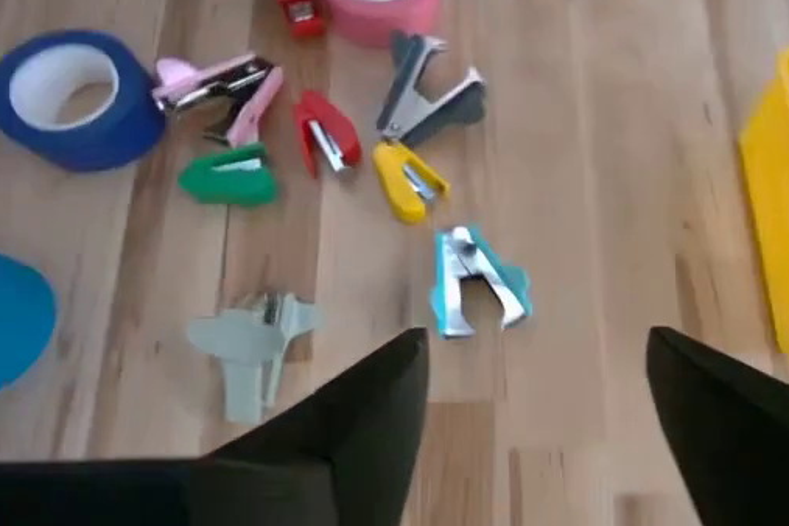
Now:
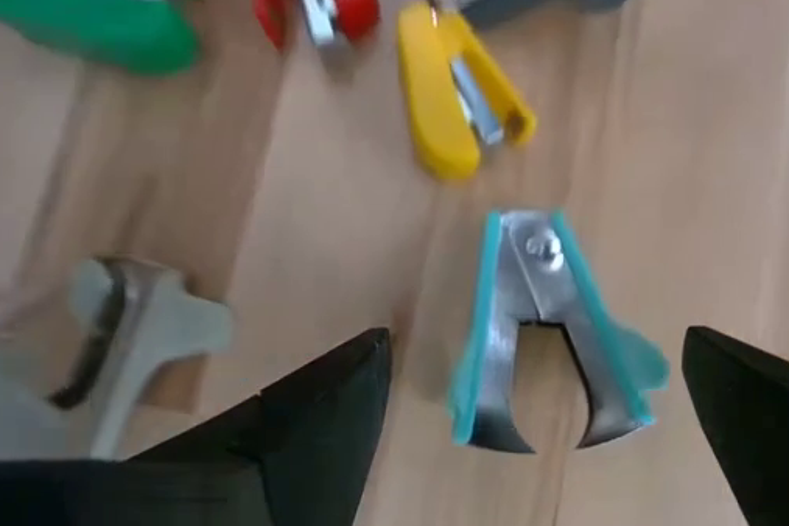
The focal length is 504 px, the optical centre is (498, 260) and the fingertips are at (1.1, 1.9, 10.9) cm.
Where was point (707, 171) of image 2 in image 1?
[547, 187]
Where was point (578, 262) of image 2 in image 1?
[483, 245]
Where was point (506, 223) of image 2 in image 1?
[445, 236]
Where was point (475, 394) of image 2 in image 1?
[445, 307]
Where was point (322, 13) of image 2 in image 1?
[336, 158]
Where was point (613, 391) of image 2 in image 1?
[513, 300]
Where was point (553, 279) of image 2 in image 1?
[473, 256]
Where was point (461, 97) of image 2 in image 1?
[410, 181]
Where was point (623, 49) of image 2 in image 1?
[489, 137]
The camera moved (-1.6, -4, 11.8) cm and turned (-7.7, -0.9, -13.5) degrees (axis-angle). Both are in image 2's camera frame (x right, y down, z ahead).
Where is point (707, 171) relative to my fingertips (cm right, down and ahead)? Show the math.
Same point in image 1: (547, 187)
Lens distortion: small
With the camera's turn undone = (547, 187) rotated by (7.7, 0.9, 13.5) degrees = (581, 131)
Shift in x = 581 - 707 = -126 px
Pixels from centre = 581 - 498 = 83 px
Depth = (focal length * move right - pixels from centre * move ahead) / shift = (504 * (-1.6) - 83 * 11.8) / (-126) = (-806.4 - 979.4) / (-126) = -1785.8 / (-126) = 14.2 cm
Right of the camera = (x - centre x) * depth / focal length = (707 - 498) * 14.2 / 504 = 5.9 cm
Down from the camera = (y - centre y) * depth / focal length = (171 - 260) * 14.2 / 504 = -2.5 cm
From the fingertips = (right, down, depth) - fingertips = (5.9, -2.5, 14.2) - (1.1, 1.9, 10.9) = (4.8, -4.4, 3.3) cm
If I closed now, would that point be between the fingertips? no
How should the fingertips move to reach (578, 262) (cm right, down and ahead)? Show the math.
Same point in image 1: (483, 245)
Lens distortion: small
With the camera's turn undone = (483, 245) rotated by (7.7, 0.9, 13.5) degrees = (503, 175)
Shift in y = 175 - 262 = -87 px
Pixels from centre = 175 - 260 = -85 px
Depth = (focal length * move down - pixels from centre * move ahead) / shift = (504 * (-4) - (-85) * 11.8) / (-87) = (-2016 - (-1003)) / (-87) = -1013 / (-87) = 11.6 cm
Right of the camera = (x - centre x) * depth / focal length = (578 - 498) * 11.6 / 504 = 1.8 cm
Down from the camera = (y - centre y) * depth / focal length = (262 - 260) * 11.6 / 504 = 0.0 cm
From the fingertips = (right, down, depth) - fingertips = (1.8, 0.0, 11.6) - (1.1, 1.9, 10.9) = (0.7, -1.9, 0.7) cm
If I closed now, would that point be between the fingertips? maybe
